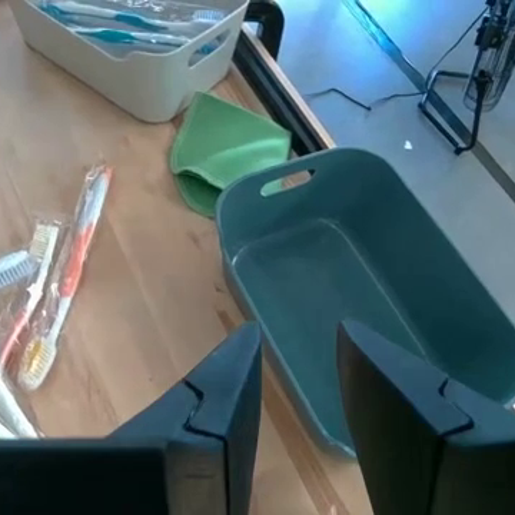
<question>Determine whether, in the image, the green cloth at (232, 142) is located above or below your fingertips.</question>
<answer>above</answer>
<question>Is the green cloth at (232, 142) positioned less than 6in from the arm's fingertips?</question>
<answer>no</answer>
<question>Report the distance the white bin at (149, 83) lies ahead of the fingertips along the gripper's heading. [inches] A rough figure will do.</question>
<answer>12in</answer>
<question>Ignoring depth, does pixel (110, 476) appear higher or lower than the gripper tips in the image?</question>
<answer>lower</answer>
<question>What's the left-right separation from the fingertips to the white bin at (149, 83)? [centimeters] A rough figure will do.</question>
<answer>left by 10cm</answer>
